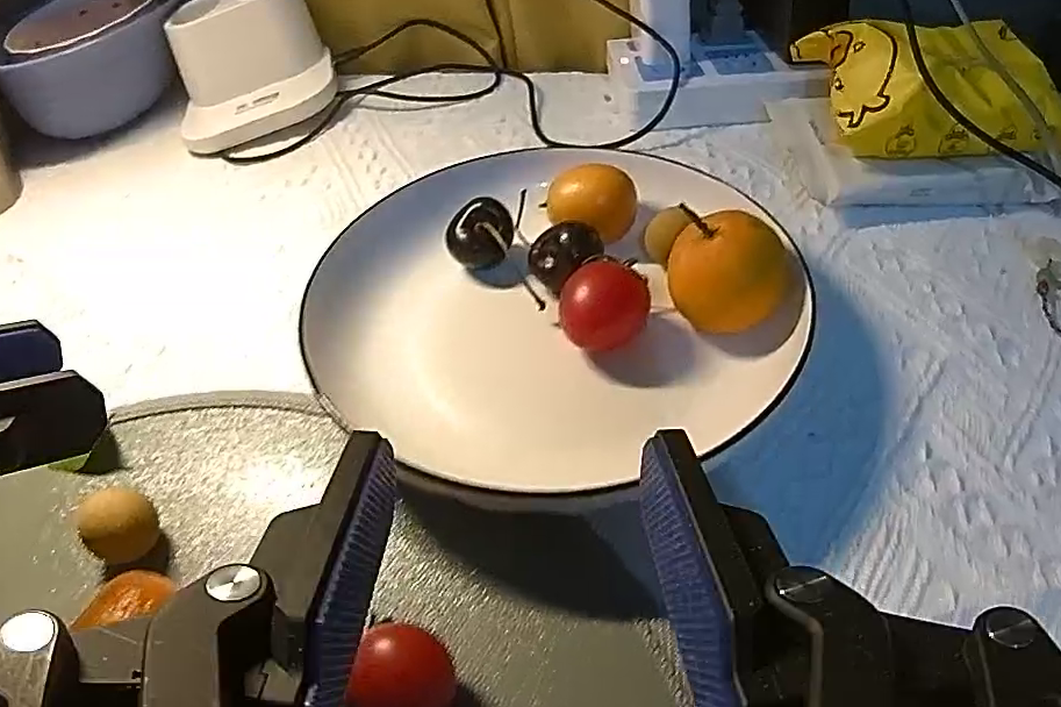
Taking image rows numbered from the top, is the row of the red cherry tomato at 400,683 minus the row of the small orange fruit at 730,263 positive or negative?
positive
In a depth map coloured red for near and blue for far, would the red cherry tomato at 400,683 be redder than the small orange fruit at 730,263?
yes
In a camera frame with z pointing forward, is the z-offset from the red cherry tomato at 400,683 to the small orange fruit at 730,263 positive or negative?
positive
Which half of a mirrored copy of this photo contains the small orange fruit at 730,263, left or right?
left
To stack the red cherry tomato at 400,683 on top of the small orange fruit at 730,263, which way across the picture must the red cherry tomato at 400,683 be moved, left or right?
right
